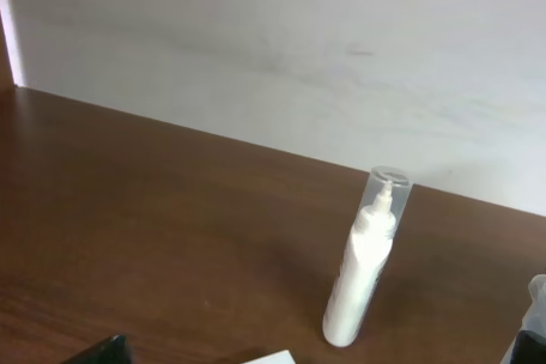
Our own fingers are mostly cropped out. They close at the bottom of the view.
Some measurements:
1. To center the gripper on the white spray bottle at [389, 186], go left or right?
a: left b: right
b
2. Question for the scene: gripper goes 14 inches ahead in its facing direction — is the white spray bottle at [389, 186] still beyond it?
a: No b: Yes
a
